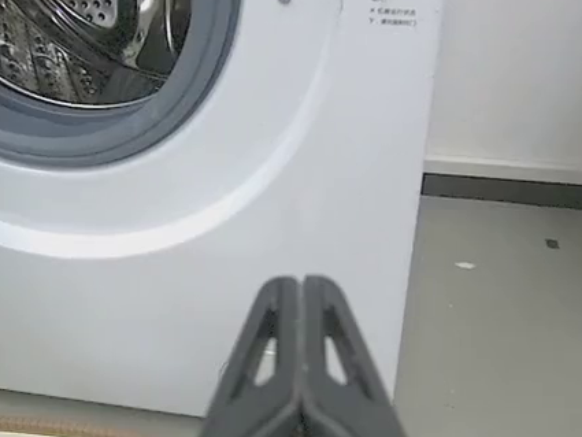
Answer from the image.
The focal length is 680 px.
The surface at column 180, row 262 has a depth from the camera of 566 millimeters.
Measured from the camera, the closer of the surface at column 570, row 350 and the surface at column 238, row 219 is the surface at column 238, row 219.
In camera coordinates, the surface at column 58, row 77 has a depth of 831 millimeters.
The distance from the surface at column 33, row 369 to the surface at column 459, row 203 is 676 millimeters.
